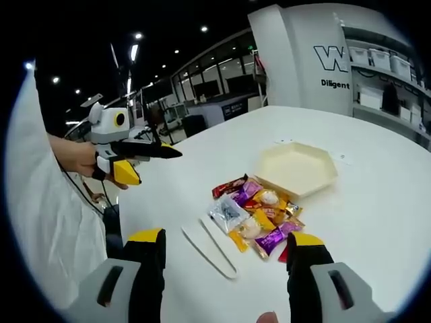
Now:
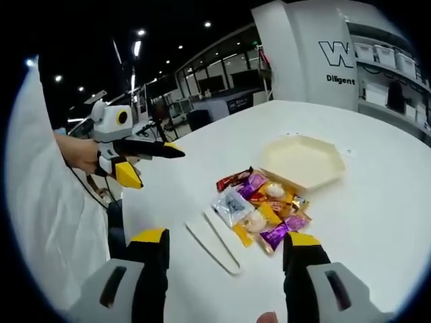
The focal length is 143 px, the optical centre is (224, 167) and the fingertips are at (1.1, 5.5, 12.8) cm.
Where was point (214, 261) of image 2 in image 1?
[211, 265]
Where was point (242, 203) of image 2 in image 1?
[237, 210]
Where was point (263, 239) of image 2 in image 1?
[258, 244]
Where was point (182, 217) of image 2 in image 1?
[179, 223]
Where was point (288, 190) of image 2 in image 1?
[282, 197]
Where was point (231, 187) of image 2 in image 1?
[226, 194]
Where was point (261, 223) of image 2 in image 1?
[256, 229]
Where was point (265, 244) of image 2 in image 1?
[260, 249]
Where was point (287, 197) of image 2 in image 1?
[281, 204]
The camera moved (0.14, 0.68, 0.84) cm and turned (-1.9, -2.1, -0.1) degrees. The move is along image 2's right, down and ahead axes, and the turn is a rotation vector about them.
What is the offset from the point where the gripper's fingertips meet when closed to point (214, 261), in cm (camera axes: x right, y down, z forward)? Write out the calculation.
In image 1: (211, 265)
Lens distortion: too large to triangulate
Depth by eye ≈ 18.5 cm
Right of the camera ≈ -1.5 cm
Down from the camera ≈ 14.4 cm
Offset = (right, down, depth) − fingertips = (-1.5, 14.4, 18.5) − (1.1, 5.5, 12.8) = (-2.6, 8.9, 5.7) cm
Would the fingertips close on that exact spot? no
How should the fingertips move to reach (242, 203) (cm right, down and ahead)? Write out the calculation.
In image 1: (237, 210)
Lens distortion: small
Without the rotation = (237, 210) rotated by (1.9, 2.1, 0.1) degrees = (242, 205)
Shift in y = 205 − 203 = 2 px, too small to triangulate
Depth by eye ≈ 25.6 cm
Right of the camera ≈ 3.4 cm
Down from the camera ≈ 6.6 cm
Offset = (right, down, depth) − fingertips = (3.4, 6.6, 25.6) − (1.1, 5.5, 12.8) = (2.3, 1.1, 12.8) cm
Would the fingertips close on that exact spot? no
